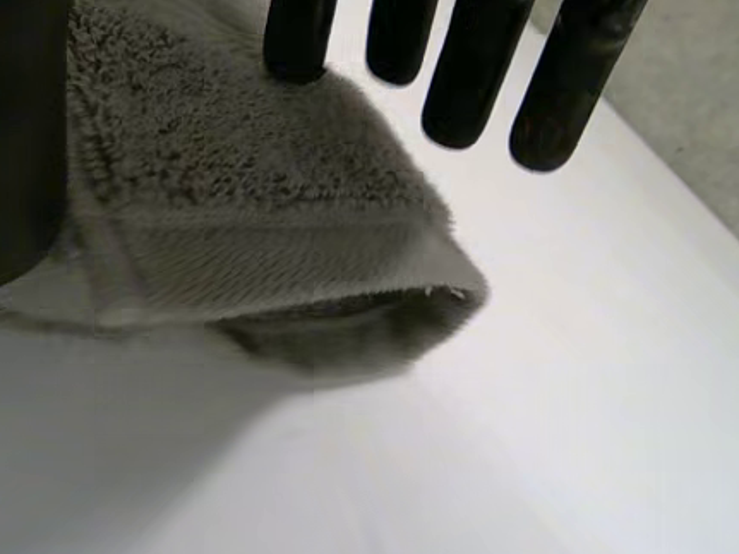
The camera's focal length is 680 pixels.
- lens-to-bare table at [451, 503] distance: 189 mm.
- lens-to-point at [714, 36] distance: 611 mm.
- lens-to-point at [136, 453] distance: 136 mm.
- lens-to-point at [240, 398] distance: 161 mm.
